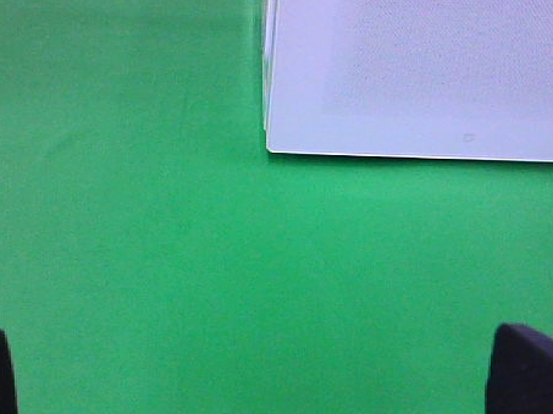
Distance (point (x=299, y=130), point (x=164, y=397)) (inches) = 9
more distant of point (x=180, y=298) / point (x=299, y=130) = point (x=299, y=130)
direct distance point (x=403, y=336)–point (x=180, y=298) (inches) = 6
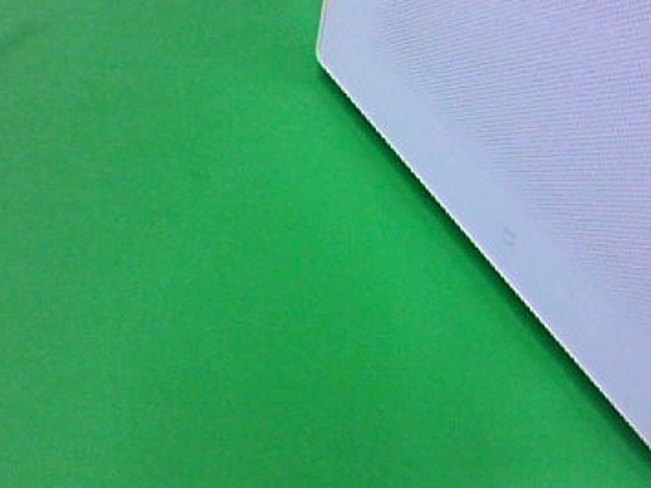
Distance (point (x=24, y=96), point (x=77, y=116)) (inches) = 1
more distant of point (x=77, y=116) / point (x=54, y=292) = point (x=77, y=116)
direct distance point (x=132, y=320)–point (x=54, y=292) (inches) = 1
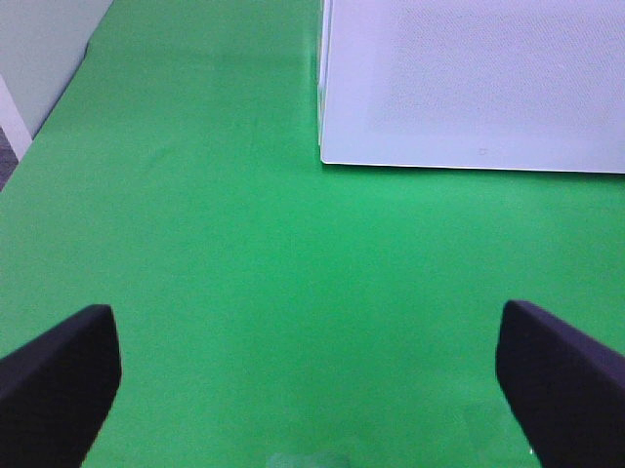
Distance (point (x=163, y=422), point (x=104, y=322)) (inches) = 10
more distant of point (x=292, y=313) / point (x=546, y=451) = point (x=292, y=313)
direct distance point (x=527, y=393)–point (x=151, y=253) (inches) = 15
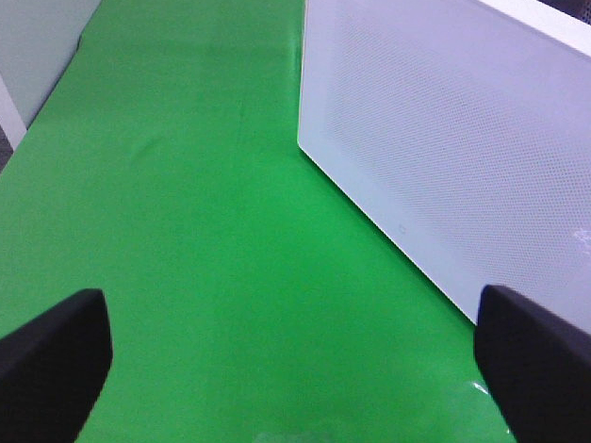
Distance (point (x=416, y=139), point (x=147, y=164)) (inches) = 12
direct distance point (x=68, y=246)–point (x=77, y=322) (inches) = 15
